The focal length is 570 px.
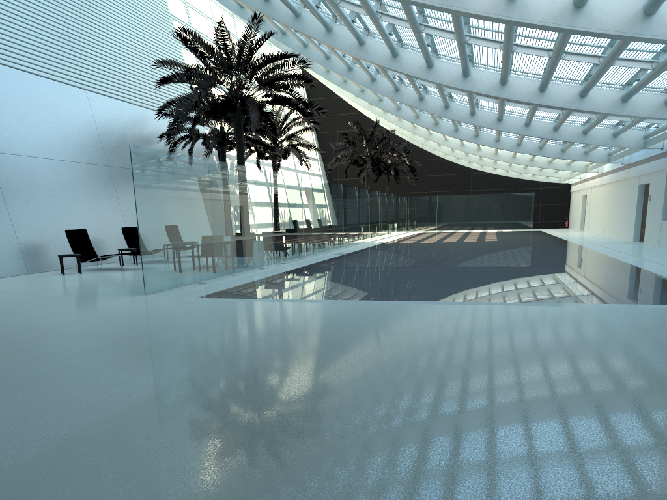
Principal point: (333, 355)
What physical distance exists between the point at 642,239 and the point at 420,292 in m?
19.7

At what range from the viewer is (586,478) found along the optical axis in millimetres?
2933

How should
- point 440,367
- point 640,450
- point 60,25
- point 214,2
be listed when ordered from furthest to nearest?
point 214,2 > point 60,25 > point 440,367 > point 640,450

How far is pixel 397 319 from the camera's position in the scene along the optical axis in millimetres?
7500

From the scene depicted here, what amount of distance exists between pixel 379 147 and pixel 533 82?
21.5 meters

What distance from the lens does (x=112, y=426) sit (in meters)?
3.85

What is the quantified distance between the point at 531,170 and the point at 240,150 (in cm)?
2569

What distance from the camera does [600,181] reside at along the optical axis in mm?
30600

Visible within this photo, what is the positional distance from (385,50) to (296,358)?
40.1ft

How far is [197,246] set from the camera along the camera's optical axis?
12368mm

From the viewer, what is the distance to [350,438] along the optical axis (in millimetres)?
3535

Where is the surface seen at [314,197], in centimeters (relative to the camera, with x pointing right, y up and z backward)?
(-69, 568, -2040)

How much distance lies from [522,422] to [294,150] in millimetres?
26147

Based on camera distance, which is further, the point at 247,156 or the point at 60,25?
the point at 247,156

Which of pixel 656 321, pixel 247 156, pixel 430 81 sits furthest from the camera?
pixel 247 156

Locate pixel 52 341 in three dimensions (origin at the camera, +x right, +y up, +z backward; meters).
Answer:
(-3.29, 0.17, -6.65)

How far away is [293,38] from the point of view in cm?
2102

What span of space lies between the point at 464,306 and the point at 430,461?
219 inches

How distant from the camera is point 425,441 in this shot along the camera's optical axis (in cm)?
346

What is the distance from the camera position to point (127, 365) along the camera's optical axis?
5456mm

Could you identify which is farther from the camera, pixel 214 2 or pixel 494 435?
pixel 214 2

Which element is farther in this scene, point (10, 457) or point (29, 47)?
point (29, 47)

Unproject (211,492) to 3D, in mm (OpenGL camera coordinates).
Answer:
(-620, -695, -2882)
